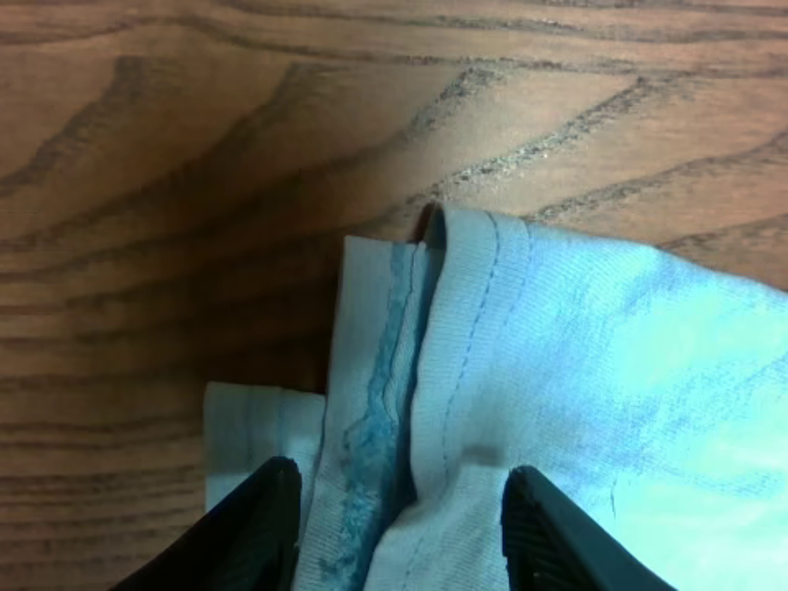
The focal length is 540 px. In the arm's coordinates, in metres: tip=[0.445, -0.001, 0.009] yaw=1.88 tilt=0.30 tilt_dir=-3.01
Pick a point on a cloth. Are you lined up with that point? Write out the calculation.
Cloth: at (708, 401)
Going straight down, the gripper lands at: (397, 456)
Gap right in the picture ≈ 0.064 m
Gap up in the picture ≈ 0.010 m
Picture right, in the arm's axes = (cos(yaw), sin(yaw)) = (cos(1.88), sin(1.88)) = (-0.304, 0.953)
Picture up, in the arm's axes = (-sin(yaw), cos(yaw)) = (-0.953, -0.304)
Move = gap right × picture right + gap up × picture up = 0.064 × (-0.304, 0.953) + 0.010 × (-0.953, -0.304) = (-0.029, 0.058) m
New position = tip + move = (0.445, -0.001) + (-0.029, 0.058) = (0.416, 0.057) m
Distance to move = √((-0.029)² + 0.058²) = 0.065 m
Lined up (within 0.02 m)? 0.065 ≥ 0.02, so no
